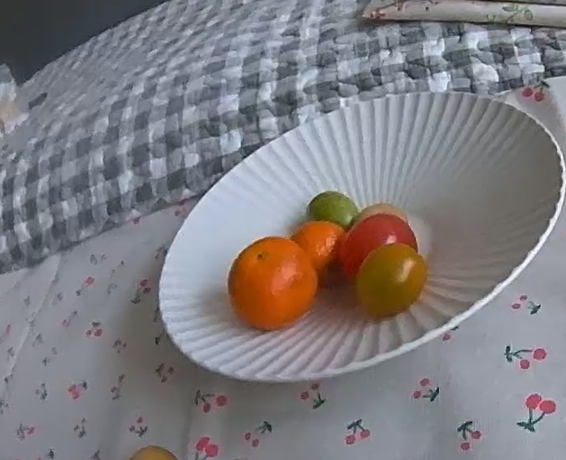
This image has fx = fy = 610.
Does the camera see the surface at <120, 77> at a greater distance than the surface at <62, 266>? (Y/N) Y.
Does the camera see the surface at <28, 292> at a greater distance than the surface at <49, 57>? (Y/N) N.
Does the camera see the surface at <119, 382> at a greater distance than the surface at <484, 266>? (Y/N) Y.
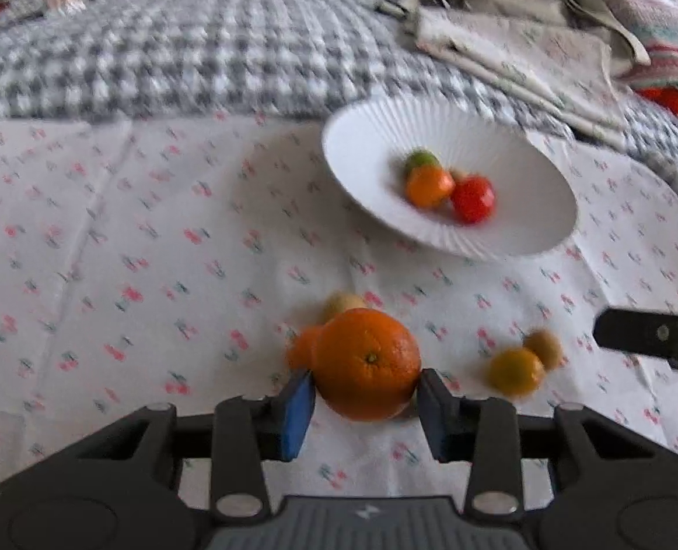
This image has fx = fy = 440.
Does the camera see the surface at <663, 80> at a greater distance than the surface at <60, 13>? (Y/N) Y.
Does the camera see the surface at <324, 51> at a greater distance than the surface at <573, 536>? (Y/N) Y.
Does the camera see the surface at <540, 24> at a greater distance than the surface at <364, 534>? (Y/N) Y.
